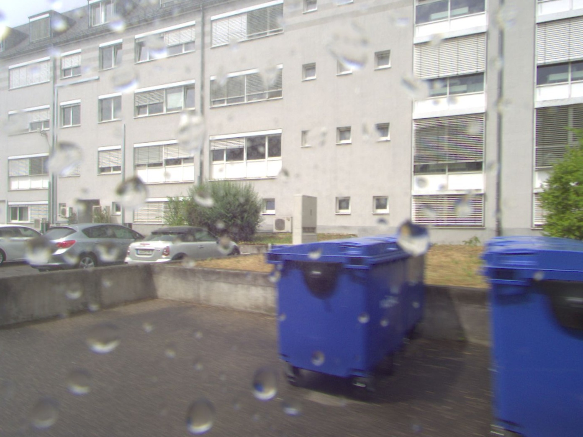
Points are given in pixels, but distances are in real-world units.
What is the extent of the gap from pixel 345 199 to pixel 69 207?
56.9ft

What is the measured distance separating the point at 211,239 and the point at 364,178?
9.19 metres

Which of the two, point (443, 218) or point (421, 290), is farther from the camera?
point (443, 218)

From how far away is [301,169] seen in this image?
19.7 m

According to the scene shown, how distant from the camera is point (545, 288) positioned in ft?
7.95

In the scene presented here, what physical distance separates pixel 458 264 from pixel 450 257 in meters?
2.02

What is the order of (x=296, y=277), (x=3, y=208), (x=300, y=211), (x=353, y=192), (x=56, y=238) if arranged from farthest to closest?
(x=3, y=208)
(x=353, y=192)
(x=300, y=211)
(x=56, y=238)
(x=296, y=277)

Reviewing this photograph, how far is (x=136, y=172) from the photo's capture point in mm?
23670

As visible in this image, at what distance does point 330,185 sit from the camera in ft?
62.8

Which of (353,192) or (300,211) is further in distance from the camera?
(353,192)

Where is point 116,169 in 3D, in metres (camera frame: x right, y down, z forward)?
(-10.56, -2.87, 24.29)

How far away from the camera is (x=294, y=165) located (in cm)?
1979

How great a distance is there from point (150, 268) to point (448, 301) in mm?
5382

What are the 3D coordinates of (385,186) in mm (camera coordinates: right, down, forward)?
(4073, -1345, 18195)

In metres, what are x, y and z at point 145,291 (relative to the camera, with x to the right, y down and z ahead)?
(-2.83, 1.36, 7.79)

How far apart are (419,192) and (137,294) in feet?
43.1

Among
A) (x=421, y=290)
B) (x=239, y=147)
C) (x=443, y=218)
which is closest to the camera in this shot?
(x=421, y=290)

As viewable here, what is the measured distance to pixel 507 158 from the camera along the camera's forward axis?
16.5 m

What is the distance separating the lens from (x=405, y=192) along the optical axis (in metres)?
17.9

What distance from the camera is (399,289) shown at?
152 inches

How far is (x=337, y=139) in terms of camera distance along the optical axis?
19.1m

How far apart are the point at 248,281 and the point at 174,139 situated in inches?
691

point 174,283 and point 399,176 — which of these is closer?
point 174,283
